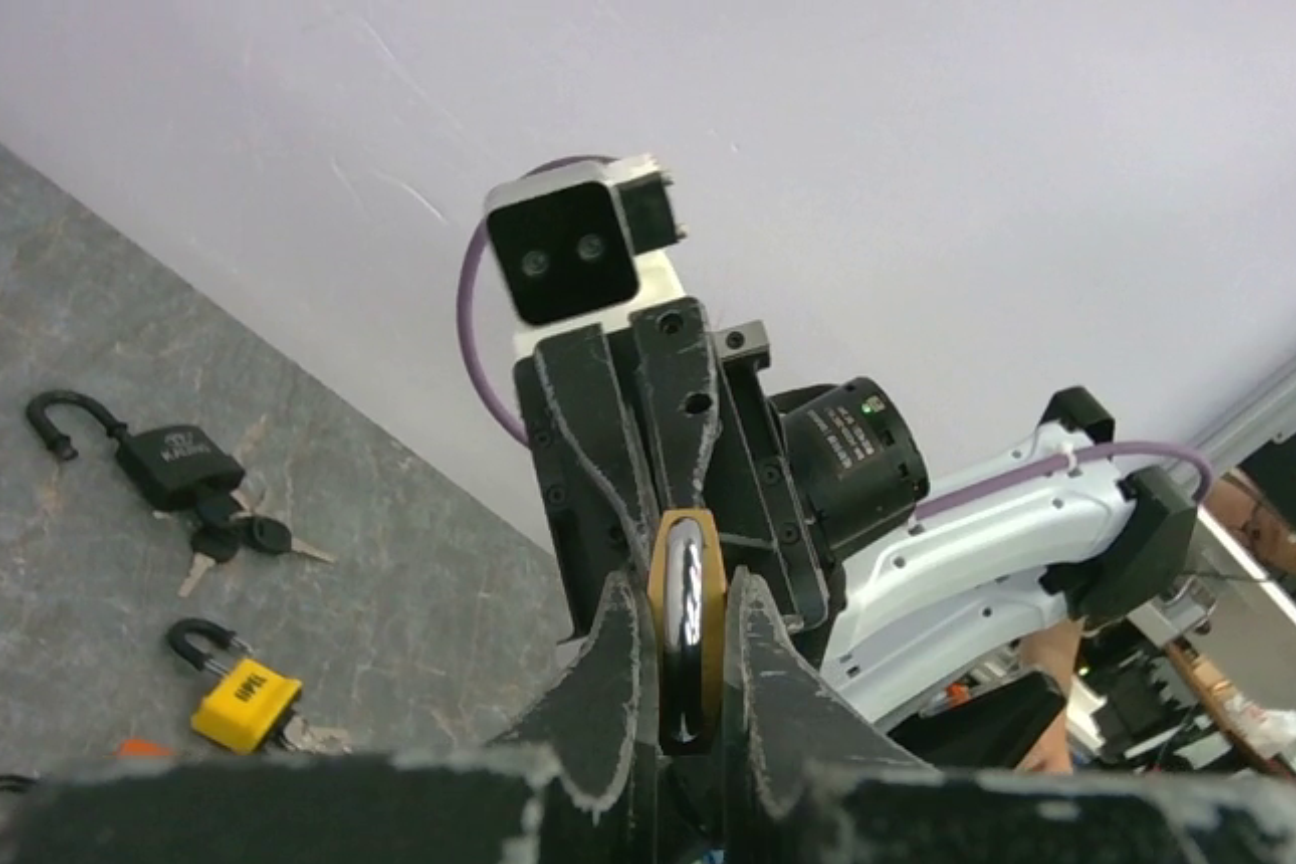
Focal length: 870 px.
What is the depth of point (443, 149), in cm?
69.5
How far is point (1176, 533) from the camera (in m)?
0.461
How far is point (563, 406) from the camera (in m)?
0.240
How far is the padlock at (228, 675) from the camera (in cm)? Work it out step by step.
Actual span ≈ 4.6 cm
Edge pixels: (193, 723), (248, 649)
Span in the image = √((248 - 193)² + (723 - 649)²) = 92 px
Distance from the camera = focal length · actual span / span in the image = 870 · 4.6 / 92 = 43.5 cm
